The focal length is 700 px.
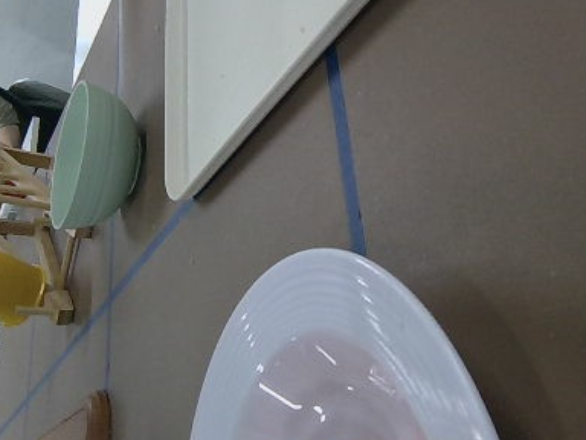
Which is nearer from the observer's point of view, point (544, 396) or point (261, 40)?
point (544, 396)

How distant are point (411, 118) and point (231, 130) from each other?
15.1 centimetres

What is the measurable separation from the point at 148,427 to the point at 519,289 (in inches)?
14.35

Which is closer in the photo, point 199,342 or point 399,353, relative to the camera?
point 399,353

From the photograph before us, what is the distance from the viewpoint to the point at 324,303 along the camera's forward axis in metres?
0.255

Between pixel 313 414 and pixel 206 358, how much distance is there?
0.519 feet

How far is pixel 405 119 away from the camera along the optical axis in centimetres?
28.1

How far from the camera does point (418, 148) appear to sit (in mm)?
271

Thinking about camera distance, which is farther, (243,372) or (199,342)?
(199,342)

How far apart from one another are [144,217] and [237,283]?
0.691 ft

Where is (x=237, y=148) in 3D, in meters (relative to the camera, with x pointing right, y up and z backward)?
(-0.034, 0.044, -0.433)

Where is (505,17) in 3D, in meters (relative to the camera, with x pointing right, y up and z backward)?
(0.073, 0.069, -0.236)

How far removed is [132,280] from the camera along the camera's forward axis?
1.969 ft

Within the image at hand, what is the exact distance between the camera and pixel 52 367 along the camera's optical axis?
0.852 metres

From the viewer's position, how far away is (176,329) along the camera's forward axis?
1.603 feet

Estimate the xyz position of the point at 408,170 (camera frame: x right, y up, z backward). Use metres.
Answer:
(0.045, 0.020, -0.275)

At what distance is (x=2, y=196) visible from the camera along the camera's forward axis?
31.10 inches

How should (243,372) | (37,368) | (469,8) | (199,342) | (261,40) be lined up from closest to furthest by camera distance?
(469,8), (243,372), (261,40), (199,342), (37,368)

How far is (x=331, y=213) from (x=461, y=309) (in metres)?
0.099

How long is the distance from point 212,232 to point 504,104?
0.255 metres

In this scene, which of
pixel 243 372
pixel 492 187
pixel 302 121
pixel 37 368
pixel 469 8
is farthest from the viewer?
pixel 37 368

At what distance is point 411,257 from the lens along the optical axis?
267 mm

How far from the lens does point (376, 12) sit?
1.021 feet
